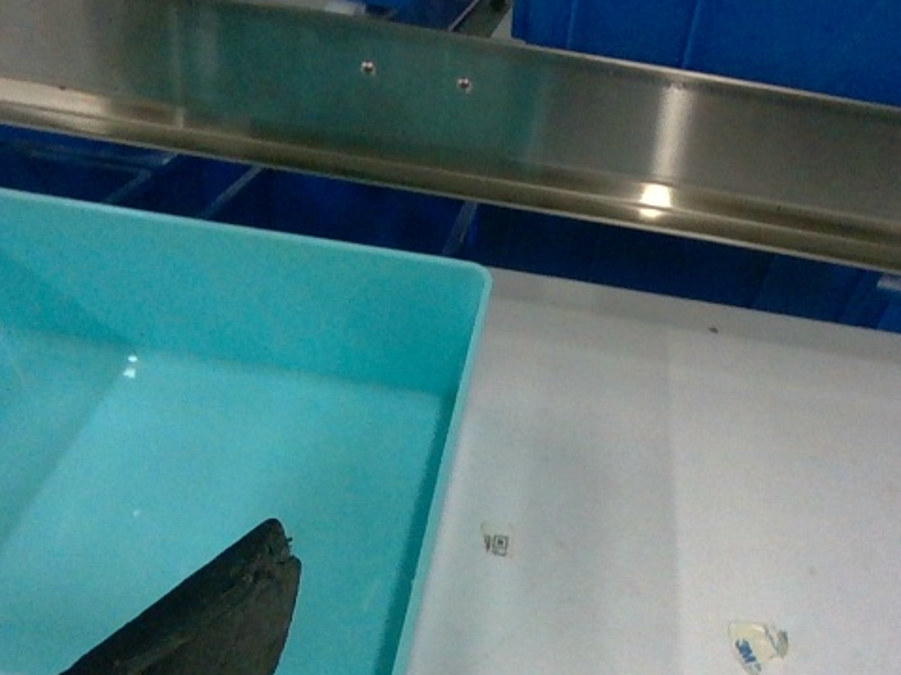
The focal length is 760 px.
the small sticker at (500, 543) offset left or right of the fingertips	Left: 3 centimeters.
approach-axis distance from fingertips to the small sticker at (500, 543)	22 centimeters.
